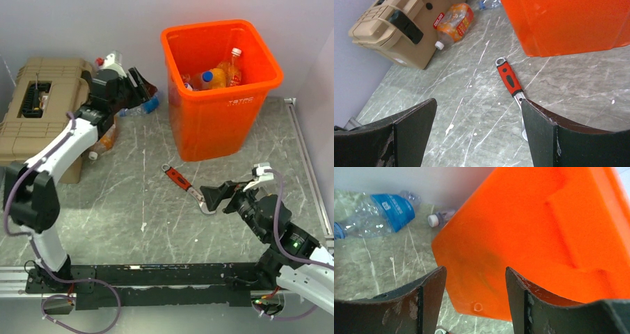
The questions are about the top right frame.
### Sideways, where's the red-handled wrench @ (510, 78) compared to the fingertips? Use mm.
Estimate: 70mm right.

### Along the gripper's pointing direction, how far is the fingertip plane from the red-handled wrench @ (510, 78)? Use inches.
Still 6.9in.

